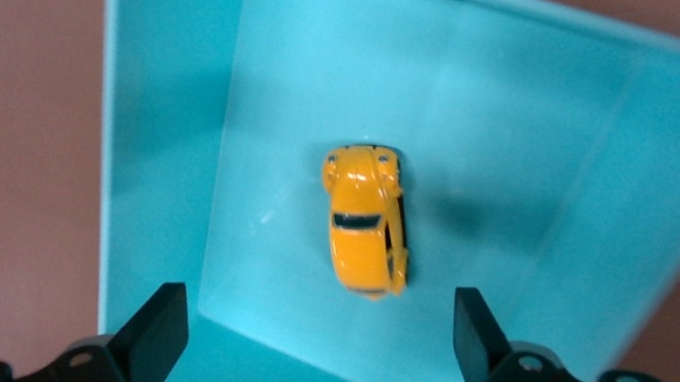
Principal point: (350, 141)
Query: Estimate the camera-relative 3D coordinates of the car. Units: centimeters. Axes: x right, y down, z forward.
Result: (0.7, 1.8, 27.1)
